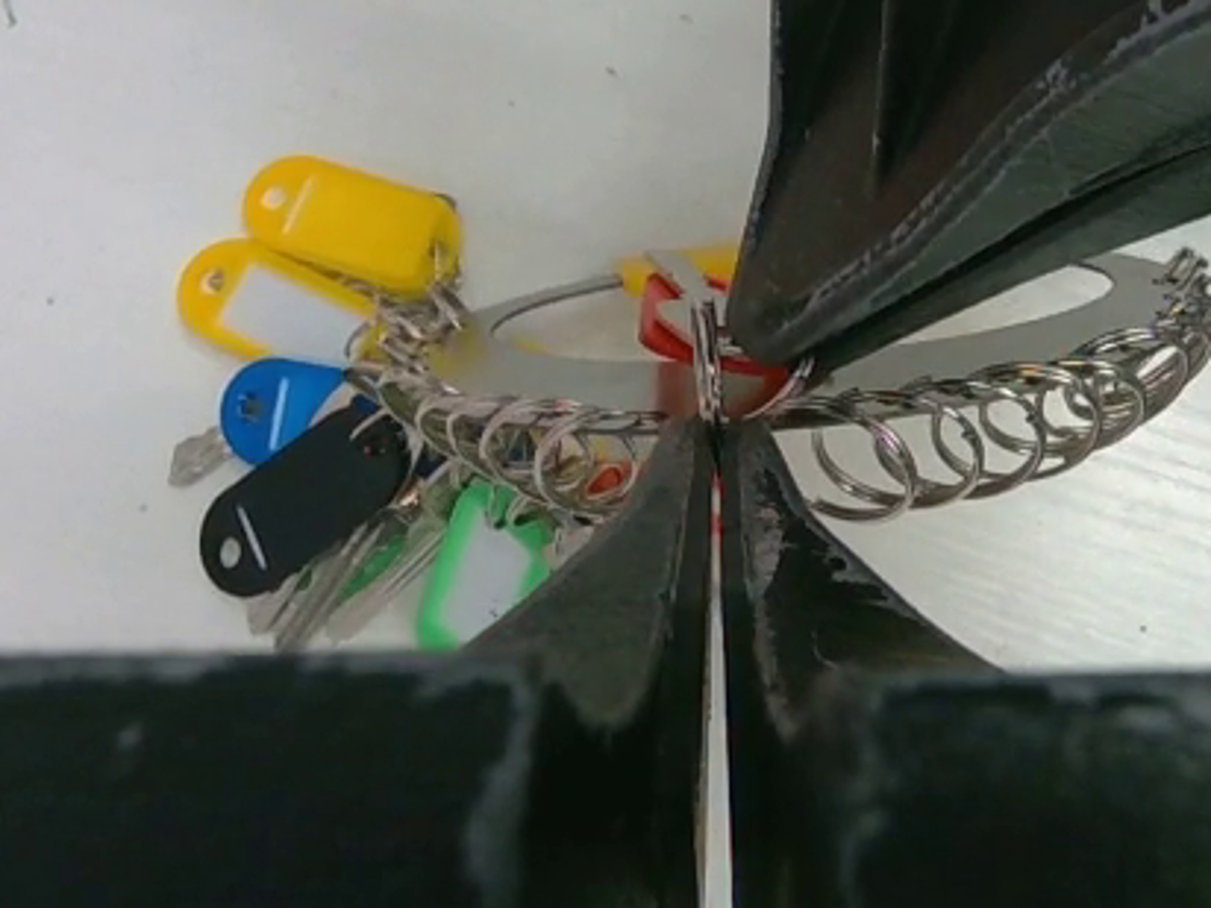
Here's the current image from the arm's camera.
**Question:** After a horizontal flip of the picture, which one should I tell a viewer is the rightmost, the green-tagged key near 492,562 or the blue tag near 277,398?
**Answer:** the blue tag

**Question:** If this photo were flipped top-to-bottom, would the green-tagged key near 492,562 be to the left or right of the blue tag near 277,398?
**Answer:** right

